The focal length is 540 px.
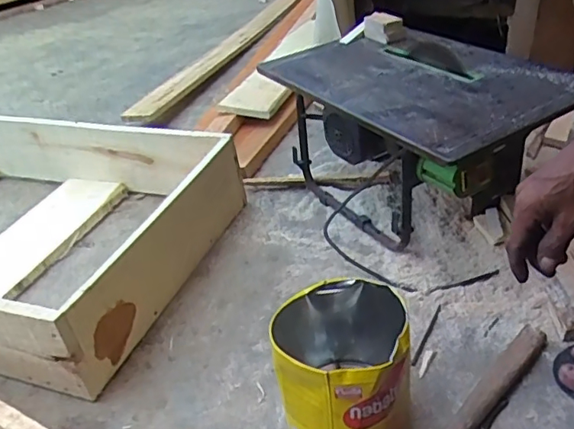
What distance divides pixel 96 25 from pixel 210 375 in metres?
1.792

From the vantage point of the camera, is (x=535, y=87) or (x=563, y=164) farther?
(x=535, y=87)

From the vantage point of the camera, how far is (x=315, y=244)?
3.008ft

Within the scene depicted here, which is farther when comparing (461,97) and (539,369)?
(461,97)

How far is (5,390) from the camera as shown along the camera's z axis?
764 millimetres

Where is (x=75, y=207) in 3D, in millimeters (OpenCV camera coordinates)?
(-432, -14, 1118)

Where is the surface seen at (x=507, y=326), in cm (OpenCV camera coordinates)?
(30.0, 15.2, 72.8)

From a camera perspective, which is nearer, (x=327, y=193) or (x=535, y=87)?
(x=535, y=87)

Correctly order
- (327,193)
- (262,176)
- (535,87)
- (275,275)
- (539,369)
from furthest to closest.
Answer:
(262,176)
(327,193)
(275,275)
(535,87)
(539,369)

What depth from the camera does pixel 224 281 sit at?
0.873 m

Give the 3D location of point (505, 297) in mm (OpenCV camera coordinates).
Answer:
(310, 118, 761)

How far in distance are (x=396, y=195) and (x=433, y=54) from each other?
0.838 feet

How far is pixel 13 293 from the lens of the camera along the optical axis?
0.912 metres

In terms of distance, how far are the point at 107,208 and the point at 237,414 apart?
1.829 feet

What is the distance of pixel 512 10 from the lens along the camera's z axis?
1.081 m

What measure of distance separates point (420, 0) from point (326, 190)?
51.4cm

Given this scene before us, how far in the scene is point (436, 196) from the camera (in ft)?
3.156

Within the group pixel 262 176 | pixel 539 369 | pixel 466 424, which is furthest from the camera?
pixel 262 176

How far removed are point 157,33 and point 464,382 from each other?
1.481 meters

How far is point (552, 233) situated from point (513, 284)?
0.282 metres

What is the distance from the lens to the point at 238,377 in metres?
0.733

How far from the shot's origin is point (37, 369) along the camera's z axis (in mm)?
722

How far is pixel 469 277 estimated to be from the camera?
0.805m
